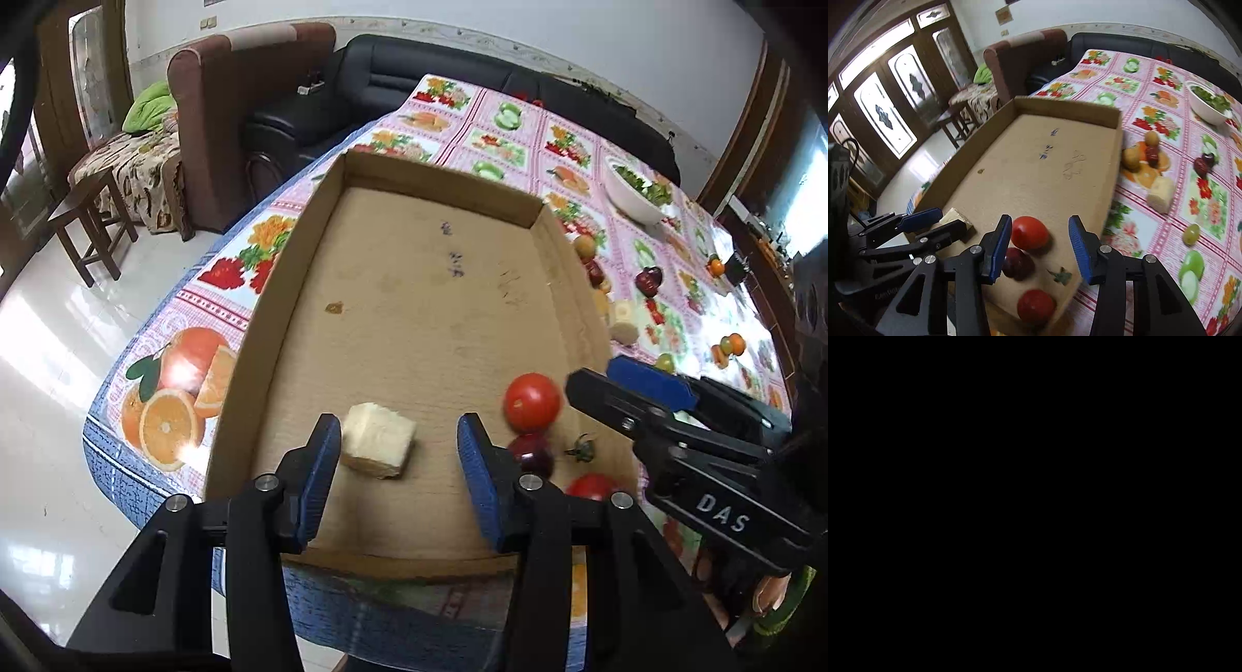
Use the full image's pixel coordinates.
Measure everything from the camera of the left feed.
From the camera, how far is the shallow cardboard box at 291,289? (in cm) ~18.4 cm.
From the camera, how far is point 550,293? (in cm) ~24.7 cm.
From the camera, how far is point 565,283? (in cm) ~23.3 cm.
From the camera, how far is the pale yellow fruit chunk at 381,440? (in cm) ~12.9 cm.
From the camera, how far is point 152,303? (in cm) ~107.8 cm.
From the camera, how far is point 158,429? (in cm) ~13.7 cm.
